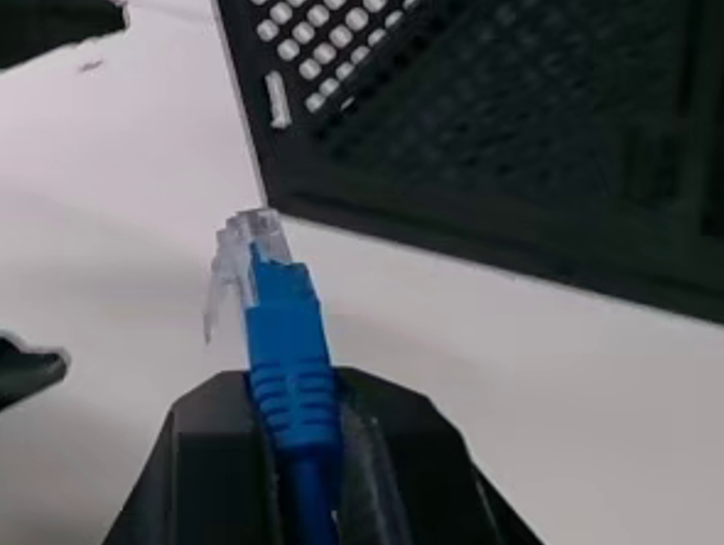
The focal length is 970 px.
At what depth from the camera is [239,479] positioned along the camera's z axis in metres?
0.070

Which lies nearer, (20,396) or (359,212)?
(20,396)

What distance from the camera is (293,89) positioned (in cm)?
25.7

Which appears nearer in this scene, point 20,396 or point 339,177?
point 20,396

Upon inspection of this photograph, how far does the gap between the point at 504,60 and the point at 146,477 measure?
16.9 cm

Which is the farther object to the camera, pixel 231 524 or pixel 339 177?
pixel 339 177

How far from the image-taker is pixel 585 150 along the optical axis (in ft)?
0.759

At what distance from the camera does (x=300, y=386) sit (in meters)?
0.086

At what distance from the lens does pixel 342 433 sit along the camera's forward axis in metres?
0.083

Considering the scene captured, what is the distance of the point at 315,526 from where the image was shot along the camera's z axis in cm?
7.9

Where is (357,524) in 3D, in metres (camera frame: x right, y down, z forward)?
(0.000, 0.019, 0.075)

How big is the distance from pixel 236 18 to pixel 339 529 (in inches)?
7.54

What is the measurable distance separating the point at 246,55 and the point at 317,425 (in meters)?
0.187

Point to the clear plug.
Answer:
[249,251]

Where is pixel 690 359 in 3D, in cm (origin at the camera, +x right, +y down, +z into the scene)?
(7.5, 2.1, 24.2)

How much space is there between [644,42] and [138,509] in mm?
167

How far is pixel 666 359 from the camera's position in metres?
0.243

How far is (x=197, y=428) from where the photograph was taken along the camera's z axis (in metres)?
0.077

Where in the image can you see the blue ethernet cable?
(293, 369)
